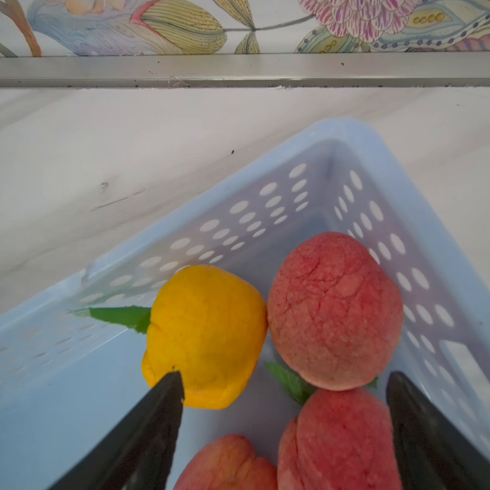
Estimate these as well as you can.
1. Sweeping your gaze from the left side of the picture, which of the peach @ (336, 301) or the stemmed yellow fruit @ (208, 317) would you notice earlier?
The stemmed yellow fruit
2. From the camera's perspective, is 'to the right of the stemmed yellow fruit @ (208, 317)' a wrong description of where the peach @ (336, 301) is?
No
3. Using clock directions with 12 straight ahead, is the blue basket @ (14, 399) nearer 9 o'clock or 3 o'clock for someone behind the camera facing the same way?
9 o'clock
